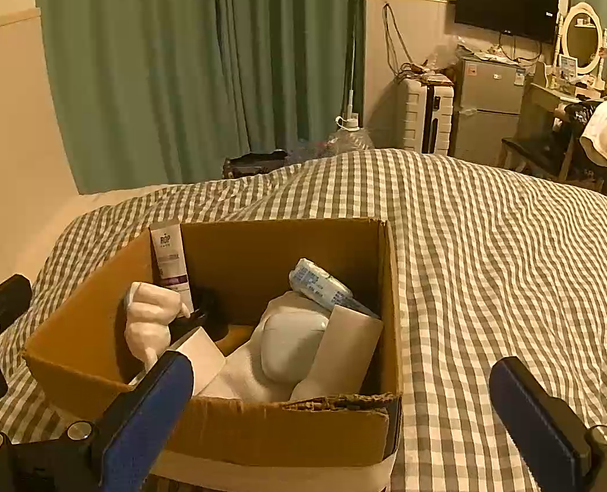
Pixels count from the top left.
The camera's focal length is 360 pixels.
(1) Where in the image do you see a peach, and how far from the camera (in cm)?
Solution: Not found.
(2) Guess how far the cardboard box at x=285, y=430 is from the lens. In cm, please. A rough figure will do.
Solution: 13
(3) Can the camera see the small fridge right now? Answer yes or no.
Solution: Yes.
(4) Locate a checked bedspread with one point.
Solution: x=547, y=281
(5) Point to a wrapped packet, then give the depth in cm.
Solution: x=317, y=282, 25 cm
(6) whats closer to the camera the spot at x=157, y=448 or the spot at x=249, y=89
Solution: spot at x=157, y=448
